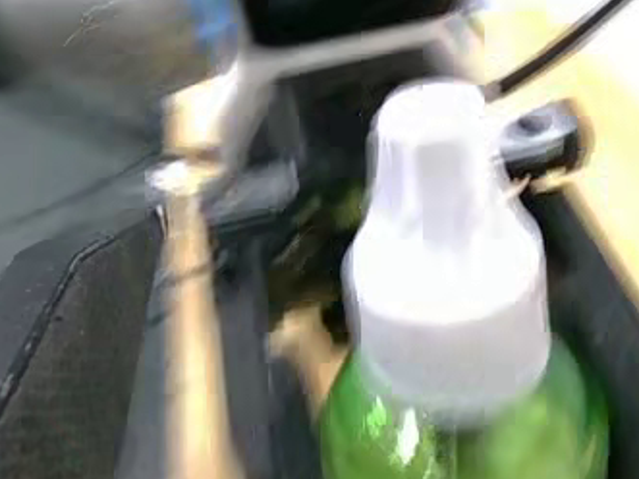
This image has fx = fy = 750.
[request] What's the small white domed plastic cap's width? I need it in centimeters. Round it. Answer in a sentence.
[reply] The real width of the small white domed plastic cap is roughly 3 centimetres.
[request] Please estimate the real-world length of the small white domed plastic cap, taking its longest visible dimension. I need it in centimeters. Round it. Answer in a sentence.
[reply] The actual length of the small white domed plastic cap is close to 5 centimetres.
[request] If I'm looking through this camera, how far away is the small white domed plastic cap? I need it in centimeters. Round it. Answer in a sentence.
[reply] Along the camera's viewing axis, the small white domed plastic cap is 9 centimetres out.
